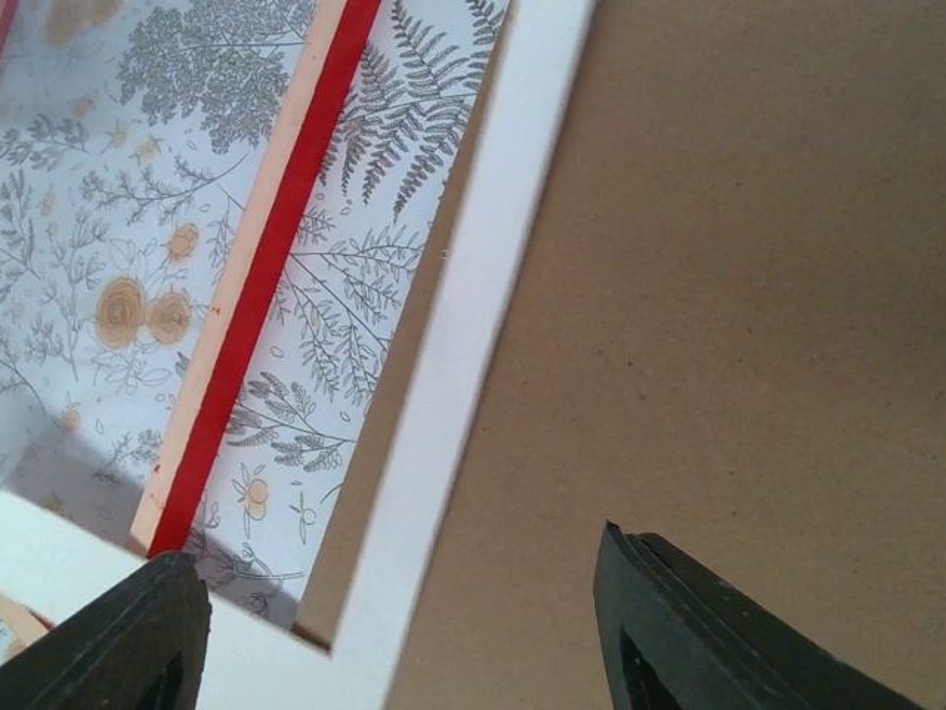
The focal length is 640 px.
The gap between the jaw tips and the brown board near (748, 392) is about 5.6 inches.
